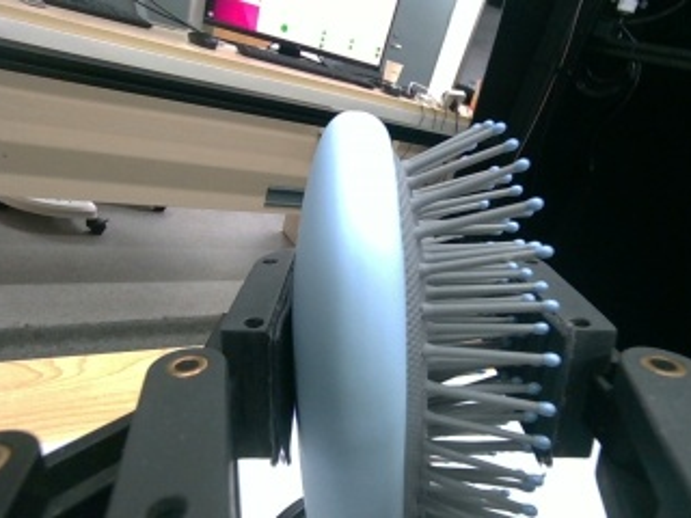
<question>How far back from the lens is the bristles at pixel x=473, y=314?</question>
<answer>8.7 cm</answer>
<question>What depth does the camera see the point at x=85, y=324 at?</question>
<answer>124.6 cm</answer>
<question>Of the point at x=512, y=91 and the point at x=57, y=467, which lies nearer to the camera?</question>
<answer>the point at x=57, y=467</answer>
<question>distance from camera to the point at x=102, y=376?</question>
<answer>33.2 cm</answer>
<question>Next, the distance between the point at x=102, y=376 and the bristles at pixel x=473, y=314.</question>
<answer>32.2 cm</answer>
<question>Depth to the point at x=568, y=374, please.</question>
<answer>7.9 cm</answer>
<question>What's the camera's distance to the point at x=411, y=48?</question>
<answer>475.2 cm</answer>
